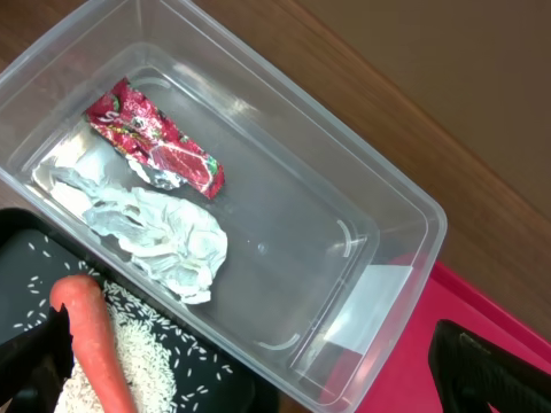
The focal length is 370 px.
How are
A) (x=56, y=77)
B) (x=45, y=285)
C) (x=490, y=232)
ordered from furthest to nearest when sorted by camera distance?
(x=490, y=232) > (x=45, y=285) > (x=56, y=77)

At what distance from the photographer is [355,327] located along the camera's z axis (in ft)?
1.007

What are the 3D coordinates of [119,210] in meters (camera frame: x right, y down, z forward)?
(-0.129, 0.003, 0.302)

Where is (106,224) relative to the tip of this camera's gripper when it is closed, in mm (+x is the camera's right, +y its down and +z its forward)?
(-133, -19, 205)

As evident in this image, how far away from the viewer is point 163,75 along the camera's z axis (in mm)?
367

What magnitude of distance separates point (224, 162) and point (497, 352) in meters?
0.315

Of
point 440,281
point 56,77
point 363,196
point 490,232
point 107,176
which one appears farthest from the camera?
point 490,232

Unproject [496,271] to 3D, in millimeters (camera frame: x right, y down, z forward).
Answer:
(254, 75, 444)

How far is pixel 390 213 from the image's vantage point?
345 mm

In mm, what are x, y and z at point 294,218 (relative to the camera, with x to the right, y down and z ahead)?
(18, 12, 377)

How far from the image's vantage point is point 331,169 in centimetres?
35.3

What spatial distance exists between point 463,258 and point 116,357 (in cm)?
37.3

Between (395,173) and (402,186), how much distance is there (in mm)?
13

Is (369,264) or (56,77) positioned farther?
(369,264)

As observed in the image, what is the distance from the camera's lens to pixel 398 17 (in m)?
0.388

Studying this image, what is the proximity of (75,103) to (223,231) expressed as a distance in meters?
0.175

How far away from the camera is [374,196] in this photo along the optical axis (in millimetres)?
342

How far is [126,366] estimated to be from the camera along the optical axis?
30.1 cm

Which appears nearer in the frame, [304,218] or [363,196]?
[363,196]

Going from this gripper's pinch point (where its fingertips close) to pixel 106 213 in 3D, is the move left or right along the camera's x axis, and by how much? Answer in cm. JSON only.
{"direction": "left", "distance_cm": 13.4}

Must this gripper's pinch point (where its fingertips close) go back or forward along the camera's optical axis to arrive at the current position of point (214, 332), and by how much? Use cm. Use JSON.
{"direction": "forward", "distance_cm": 15.0}

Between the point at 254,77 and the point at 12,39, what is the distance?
9.45 inches

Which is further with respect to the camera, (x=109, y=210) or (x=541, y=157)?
(x=541, y=157)

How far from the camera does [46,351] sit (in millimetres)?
81

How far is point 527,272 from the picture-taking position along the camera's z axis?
45.8 cm

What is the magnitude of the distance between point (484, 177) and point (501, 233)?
7.0 centimetres

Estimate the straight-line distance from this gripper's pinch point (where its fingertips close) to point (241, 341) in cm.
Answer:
25.6
